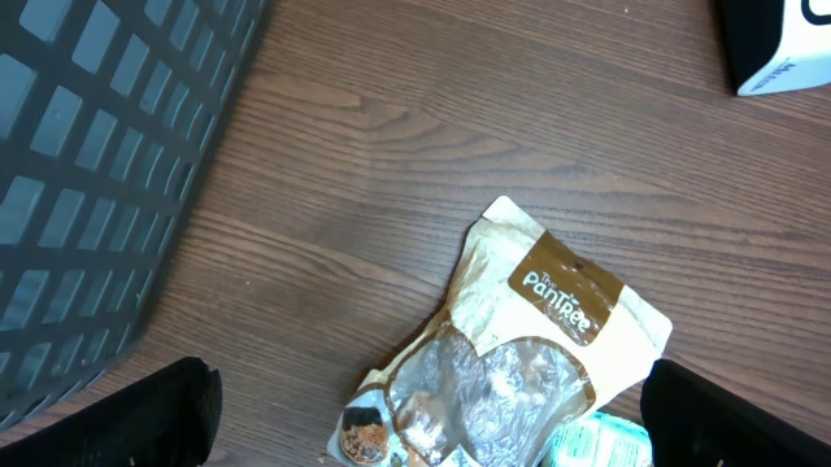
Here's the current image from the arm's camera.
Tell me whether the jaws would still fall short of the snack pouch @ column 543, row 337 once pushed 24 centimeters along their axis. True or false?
False.
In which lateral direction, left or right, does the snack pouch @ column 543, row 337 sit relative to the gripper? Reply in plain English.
In this image, the snack pouch @ column 543, row 337 sits on the gripper's right.
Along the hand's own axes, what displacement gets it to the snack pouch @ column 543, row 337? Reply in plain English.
The TCP reaches the snack pouch @ column 543, row 337 after a tool-frame translation of 8.6 centimeters right, 11.7 centimeters down and 15.5 centimeters forward.
